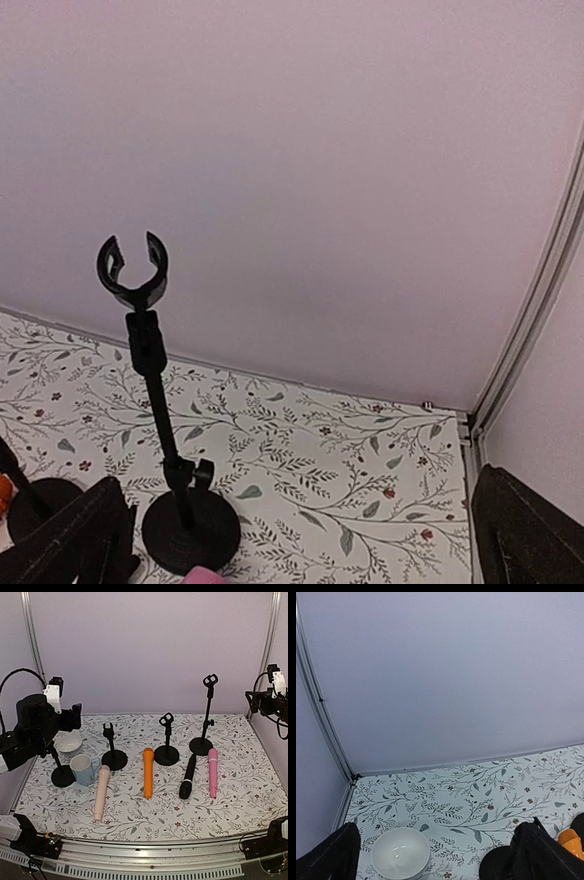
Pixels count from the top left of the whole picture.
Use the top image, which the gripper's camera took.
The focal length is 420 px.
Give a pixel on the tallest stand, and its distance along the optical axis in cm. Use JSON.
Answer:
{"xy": [190, 526], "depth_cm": 38.7}

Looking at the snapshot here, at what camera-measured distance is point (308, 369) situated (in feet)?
2.052

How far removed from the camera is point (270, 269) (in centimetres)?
55.3

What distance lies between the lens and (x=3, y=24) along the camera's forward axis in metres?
0.433

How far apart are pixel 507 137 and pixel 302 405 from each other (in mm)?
452

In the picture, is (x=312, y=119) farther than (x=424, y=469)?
No

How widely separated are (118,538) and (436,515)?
471mm

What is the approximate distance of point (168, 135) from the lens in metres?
0.486

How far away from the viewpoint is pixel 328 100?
0.430m

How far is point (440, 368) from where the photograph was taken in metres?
0.578

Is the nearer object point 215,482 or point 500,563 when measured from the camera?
point 500,563

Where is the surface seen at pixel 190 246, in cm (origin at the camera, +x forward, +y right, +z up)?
(56.1, -14.1, 6.3)

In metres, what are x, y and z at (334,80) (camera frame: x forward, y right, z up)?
(0.417, 0.046, 0.233)

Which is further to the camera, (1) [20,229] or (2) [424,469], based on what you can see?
(1) [20,229]

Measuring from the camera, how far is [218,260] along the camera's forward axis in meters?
0.563

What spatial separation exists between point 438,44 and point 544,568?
0.460 metres

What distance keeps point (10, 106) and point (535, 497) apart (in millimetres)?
735

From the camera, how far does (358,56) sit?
39.8cm
